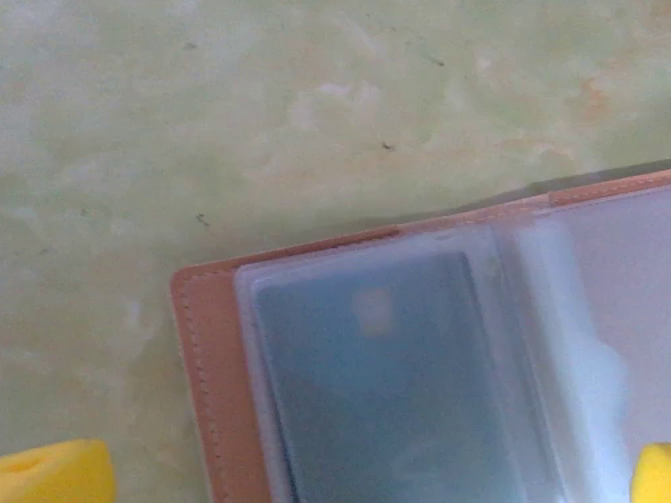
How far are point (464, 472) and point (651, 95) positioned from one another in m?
0.125

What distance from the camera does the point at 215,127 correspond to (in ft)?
0.466

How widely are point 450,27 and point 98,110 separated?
10.0 cm

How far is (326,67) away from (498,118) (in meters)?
0.051

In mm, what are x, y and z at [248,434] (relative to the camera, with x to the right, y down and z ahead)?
(-21, 45, 129)

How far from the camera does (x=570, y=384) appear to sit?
0.136 meters

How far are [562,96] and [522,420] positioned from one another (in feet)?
0.309

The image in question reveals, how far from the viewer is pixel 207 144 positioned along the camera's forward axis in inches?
5.55

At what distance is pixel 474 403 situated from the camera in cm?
13.2

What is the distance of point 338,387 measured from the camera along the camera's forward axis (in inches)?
5.16

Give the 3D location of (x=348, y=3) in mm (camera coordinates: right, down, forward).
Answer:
(4, -71, 152)

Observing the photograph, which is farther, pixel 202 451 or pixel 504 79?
pixel 504 79

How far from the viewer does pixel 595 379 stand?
0.451 feet

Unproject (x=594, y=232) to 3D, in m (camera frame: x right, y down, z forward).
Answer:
(0.074, -0.005, 0.145)

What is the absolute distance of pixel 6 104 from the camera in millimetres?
138

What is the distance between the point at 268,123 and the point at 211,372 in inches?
2.64

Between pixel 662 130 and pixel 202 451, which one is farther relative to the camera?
pixel 662 130

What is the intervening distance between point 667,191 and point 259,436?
0.135 meters

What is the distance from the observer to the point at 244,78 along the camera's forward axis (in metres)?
0.145

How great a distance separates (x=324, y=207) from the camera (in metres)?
0.141
